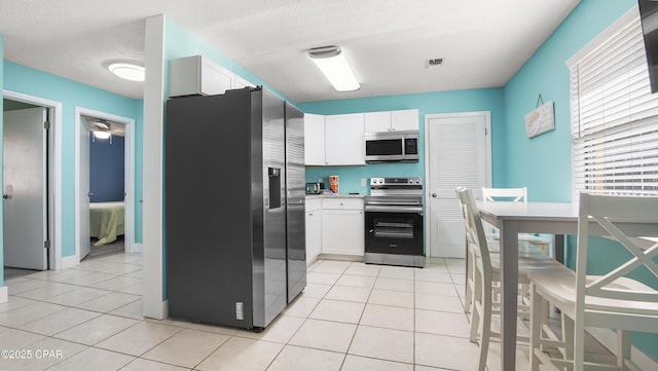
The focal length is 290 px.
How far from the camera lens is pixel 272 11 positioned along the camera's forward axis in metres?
2.39

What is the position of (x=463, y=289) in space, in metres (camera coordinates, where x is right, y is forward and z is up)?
(1.38, 3.01, -1.07)

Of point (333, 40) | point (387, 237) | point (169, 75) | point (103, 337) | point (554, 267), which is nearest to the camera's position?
point (554, 267)

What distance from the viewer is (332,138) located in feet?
15.0

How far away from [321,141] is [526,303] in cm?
324

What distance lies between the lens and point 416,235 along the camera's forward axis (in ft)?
12.7

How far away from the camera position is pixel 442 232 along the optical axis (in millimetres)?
4355

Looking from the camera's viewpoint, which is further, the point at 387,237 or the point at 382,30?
the point at 387,237

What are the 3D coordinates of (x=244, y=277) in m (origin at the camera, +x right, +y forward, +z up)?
(-0.61, 2.11, -0.67)

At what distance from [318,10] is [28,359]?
10.2 feet

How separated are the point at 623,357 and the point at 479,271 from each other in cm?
69

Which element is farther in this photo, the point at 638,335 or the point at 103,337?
the point at 103,337

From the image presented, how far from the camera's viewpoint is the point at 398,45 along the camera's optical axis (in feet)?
9.87

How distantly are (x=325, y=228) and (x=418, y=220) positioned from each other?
1327 millimetres

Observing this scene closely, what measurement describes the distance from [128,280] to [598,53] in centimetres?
488

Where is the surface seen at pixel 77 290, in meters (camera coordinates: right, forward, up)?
(-2.59, 3.00, -1.08)

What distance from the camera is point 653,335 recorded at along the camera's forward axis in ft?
5.31

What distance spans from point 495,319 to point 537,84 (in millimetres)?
2430

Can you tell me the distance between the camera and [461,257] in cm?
427

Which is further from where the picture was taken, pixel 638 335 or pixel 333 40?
pixel 333 40

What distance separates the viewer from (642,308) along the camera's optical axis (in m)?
1.03

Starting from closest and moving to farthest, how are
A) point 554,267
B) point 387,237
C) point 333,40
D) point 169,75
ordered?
point 554,267, point 169,75, point 333,40, point 387,237

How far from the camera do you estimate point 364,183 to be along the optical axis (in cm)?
472
